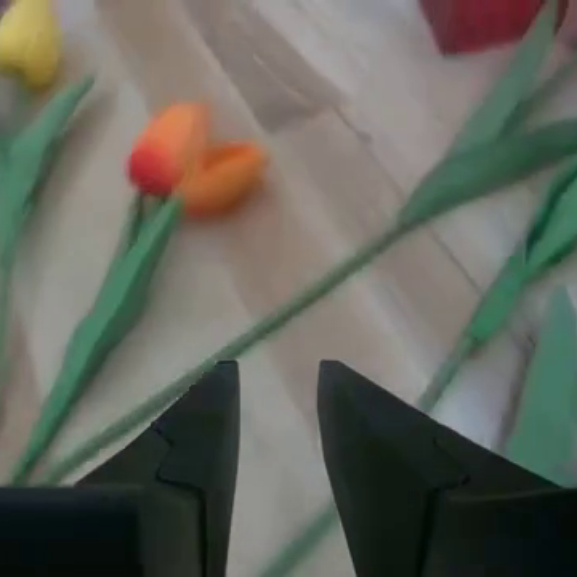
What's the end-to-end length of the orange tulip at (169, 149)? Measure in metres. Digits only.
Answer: 0.043
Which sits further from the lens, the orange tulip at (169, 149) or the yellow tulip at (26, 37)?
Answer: yellow tulip
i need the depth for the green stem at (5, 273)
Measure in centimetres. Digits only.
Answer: 22.9
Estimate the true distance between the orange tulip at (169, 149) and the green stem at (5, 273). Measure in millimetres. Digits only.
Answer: 93
